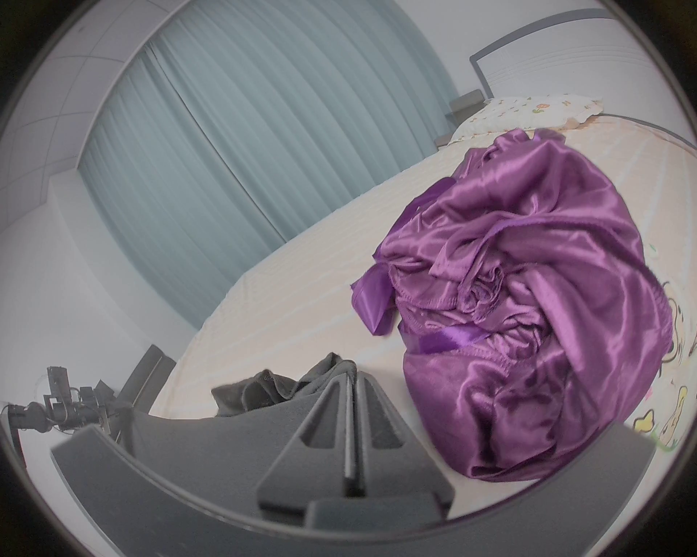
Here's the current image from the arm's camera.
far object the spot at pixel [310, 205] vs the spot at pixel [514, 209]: the spot at pixel [310, 205]
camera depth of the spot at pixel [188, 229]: 1304 millimetres
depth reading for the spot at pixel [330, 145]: 1089 millimetres
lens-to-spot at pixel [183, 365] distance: 514 millimetres
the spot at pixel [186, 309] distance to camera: 1751 millimetres
